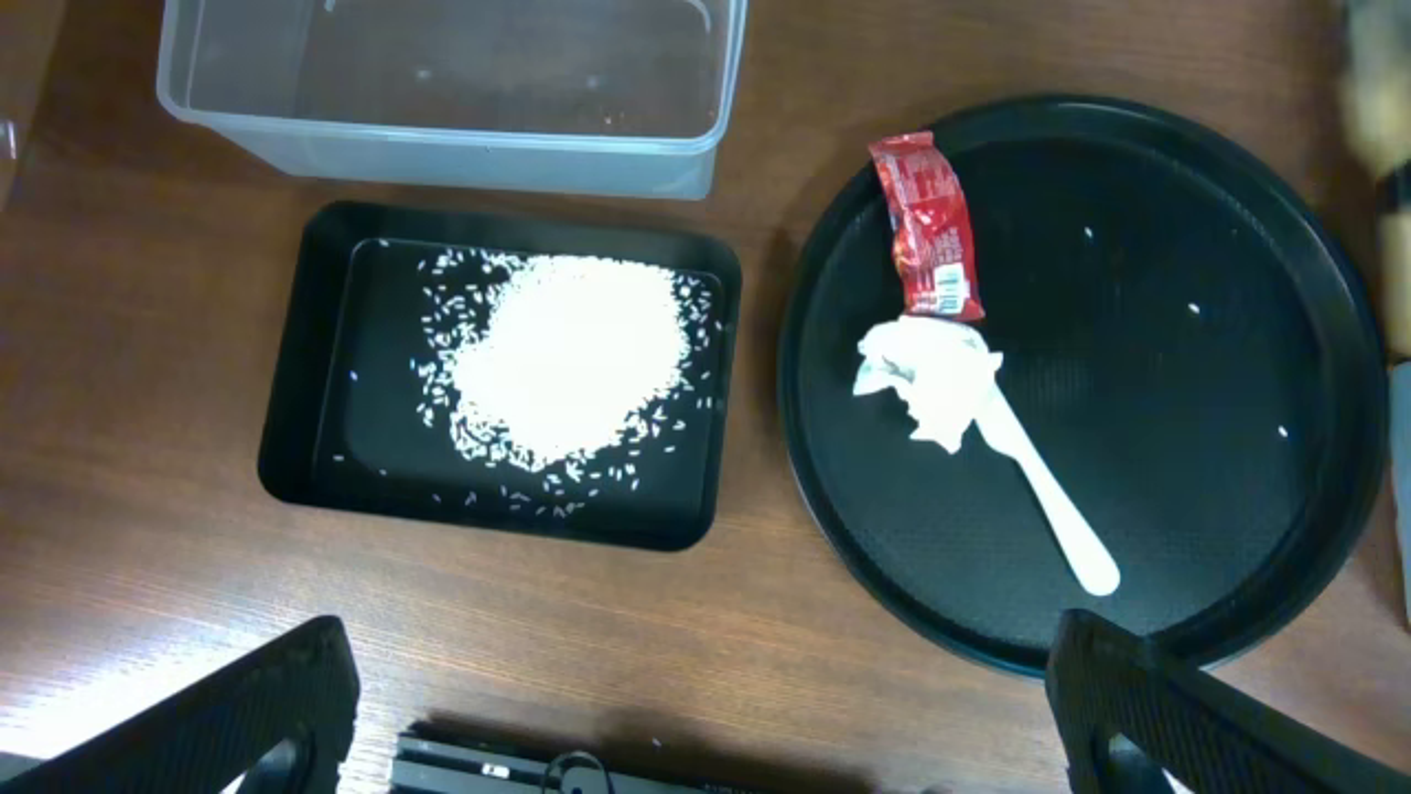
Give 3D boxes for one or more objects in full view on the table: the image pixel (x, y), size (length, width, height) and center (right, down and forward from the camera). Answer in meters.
black rectangular tray: [342, 428]; [0.270, 0.196, 0.032]; [-0.121, -0.016, 0.443] m

